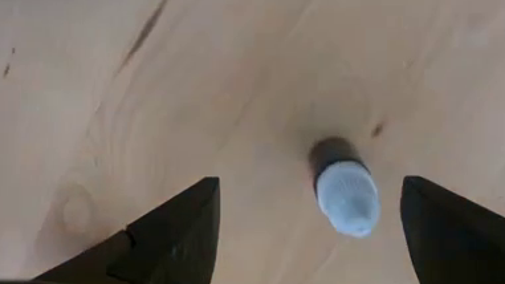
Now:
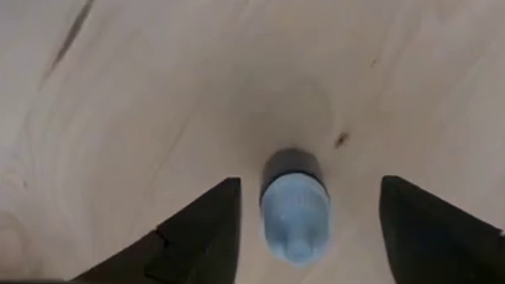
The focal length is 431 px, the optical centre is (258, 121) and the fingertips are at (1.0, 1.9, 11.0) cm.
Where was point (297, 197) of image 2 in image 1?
[349, 180]
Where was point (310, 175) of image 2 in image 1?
[358, 162]
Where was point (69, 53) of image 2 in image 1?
[142, 48]
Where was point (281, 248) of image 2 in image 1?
[343, 224]
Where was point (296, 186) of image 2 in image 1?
[347, 171]
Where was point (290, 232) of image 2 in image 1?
[348, 211]
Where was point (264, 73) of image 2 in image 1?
[314, 72]
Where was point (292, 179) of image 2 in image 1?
[343, 165]
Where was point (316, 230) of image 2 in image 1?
[367, 208]
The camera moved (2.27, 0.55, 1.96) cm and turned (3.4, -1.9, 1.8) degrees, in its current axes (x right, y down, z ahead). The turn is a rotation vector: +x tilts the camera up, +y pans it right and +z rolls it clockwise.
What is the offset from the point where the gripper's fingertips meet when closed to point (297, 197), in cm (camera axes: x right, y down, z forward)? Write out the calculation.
Match in image 1: (349, 180)
Lens distortion: small
Without the rotation = (349, 180) rotated by (-3.4, 1.9, -1.8) degrees = (367, 204)
Parallax in x = 367 − 297 = 70 px
Pixels from centre = 367 − 258 = 109 px
Depth = (focal length × move right − pixels from centre × move ahead) / parallax = (431 × 2.27 − 109 × 1.96) / 70 = (978.37 − 213.64) / 70 = 764.73 / 70 = 10.9 cm
Right of the camera = (x − centre x) × depth / focal length = (297 − 258) × 10.9 / 431 = 1.0 cm
Down from the camera = (y − centre y) × depth / focal length = (197 − 121) × 10.9 / 431 = 1.9 cm
From the fingertips = (right, down, depth) − fingertips = (1.0, 1.9, 10.9) − (1.0, 1.9, 11.0) = (0.0, 0.0, -0.1) cm
Would the fingertips close on that exact spot? yes
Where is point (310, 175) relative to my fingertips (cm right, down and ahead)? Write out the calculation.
Match in image 1: (358, 162)
Lens distortion: small
Without the rotation = (358, 162) rotated by (-3.4, 1.9, -1.8) degrees = (376, 185)
Parallax in x = 376 − 310 = 66 px
Pixels from centre = 376 − 258 = 118 px
Depth = (focal length × move right − pixels from centre × move ahead) / parallax = (431 × 2.27 − 118 × 1.96) / 66 = (978.37 − 231.28) / 66 = 747.09 / 66 = 11.3 cm
Right of the camera = (x − centre x) × depth / focal length = (310 − 258) × 11.3 / 431 = 1.4 cm
Down from the camera = (y − centre y) × depth / focal length = (175 − 121) × 11.3 / 431 = 1.4 cm
From the fingertips = (right, down, depth) − fingertips = (1.4, 1.4, 11.3) − (1.0, 1.9, 11.0) = (0.4, -0.5, 0.3) cm
Would the fingertips close on that exact spot? yes
